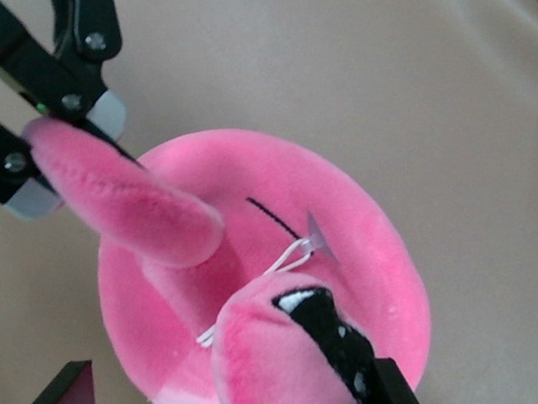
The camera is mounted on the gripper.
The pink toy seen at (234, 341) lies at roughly 14.2 centimetres from the camera.
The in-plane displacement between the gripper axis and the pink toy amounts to 0.2 centimetres right and 1.8 centimetres up.
